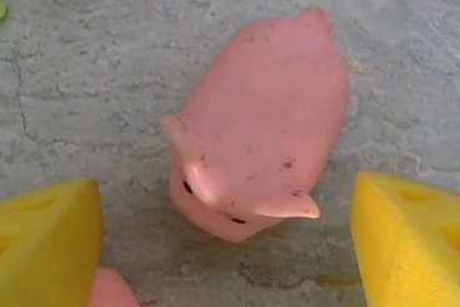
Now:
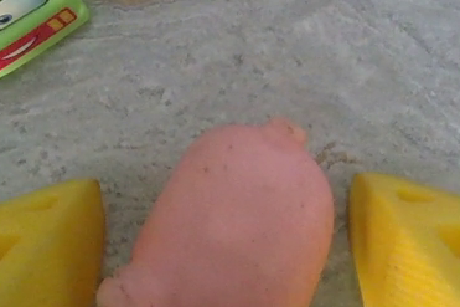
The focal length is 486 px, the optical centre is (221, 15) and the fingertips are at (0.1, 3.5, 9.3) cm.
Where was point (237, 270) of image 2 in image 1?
[272, 115]
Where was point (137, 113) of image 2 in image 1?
[185, 20]
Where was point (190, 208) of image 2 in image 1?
[236, 68]
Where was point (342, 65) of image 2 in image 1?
out of view
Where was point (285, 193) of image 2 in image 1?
[315, 60]
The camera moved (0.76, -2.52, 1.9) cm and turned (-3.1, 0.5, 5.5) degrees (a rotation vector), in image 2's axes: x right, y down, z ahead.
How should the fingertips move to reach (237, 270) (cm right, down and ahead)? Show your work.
In image 1: (272, 115)
Lens distortion: small
Corrected for the turn = (272, 115) rotated by (3.1, -0.5, -5.5) degrees = (275, 83)
Shift in y = 83 − 270 = -187 px
Pixels from centre = 83 − 15 = 68 px
Depth = (focal length × move down − pixels from centre × move ahead) ÷ shift = (486 × (-2.52) − 68 × 1.9) ÷ (-187) = (-1224.72 − 129.2) ÷ (-187) = -1353.92 ÷ (-187) = 7.2 cm
Right of the camera = (x − centre x) × depth ÷ focal length = (237 − 221) × 7.2 ÷ 486 = 0.2 cm
Down from the camera = (y − centre y) × depth ÷ focal length = (270 − 15) × 7.2 ÷ 486 = 3.8 cm
Offset = (right, down, depth) − fingertips = (0.2, 3.8, 7.2) − (0.1, 3.5, 9.3) = (0.1, 0.3, -2.1) cm
Between the fingers? yes
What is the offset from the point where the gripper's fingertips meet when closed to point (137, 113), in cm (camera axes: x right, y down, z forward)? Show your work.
In image 1: (185, 20)
Lens distortion: small
Corrected for the turn = (185, 20) rotated by (3.1, -0.5, -5.5) degrees = (180, -3)
Shift in y = -3 − 113 = -116 px
Pixels from centre = -3 − 15 = -18 px
Depth = (focal length × move down − pixels from centre × move ahead) ÷ shift = (486 × (-2.52) − (-18) × 1.9) ÷ (-116) = (-1224.72 − (-34.2)) ÷ (-116) = -1190.52 ÷ (-116) = 10.3 cm
Right of the camera = (x − centre x) × depth ÷ focal length = (137 − 221) × 10.3 ÷ 486 = -1.8 cm
Down from the camera = (y − centre y) × depth ÷ focal length = (113 − 15) × 10.3 ÷ 486 = 2.1 cm
Offset = (right, down, depth) − fingertips = (-1.8, 2.1, 10.3) − (0.1, 3.5, 9.3) = (-1.9, -1.4, 1.0) cm
Between the fingers? no
